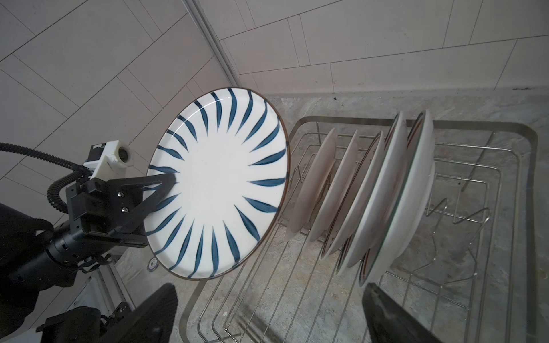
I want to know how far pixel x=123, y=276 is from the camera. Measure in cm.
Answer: I'd say 53.8 cm.
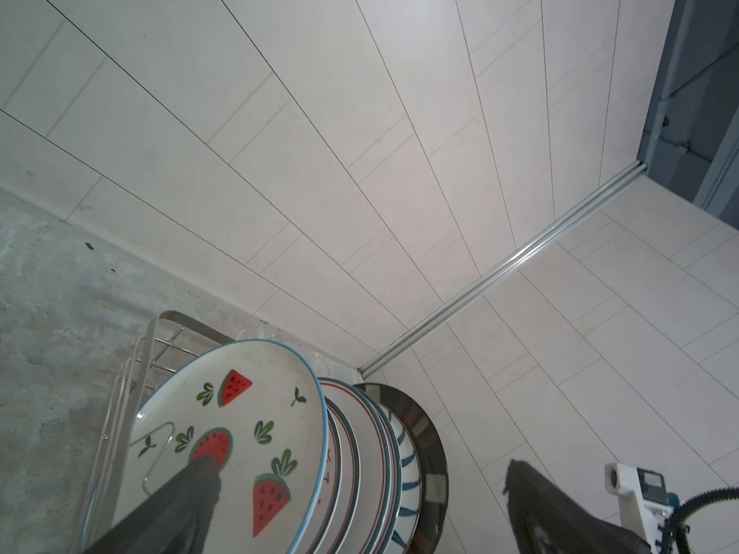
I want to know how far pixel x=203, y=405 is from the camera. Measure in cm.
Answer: I'd say 28.0 cm.
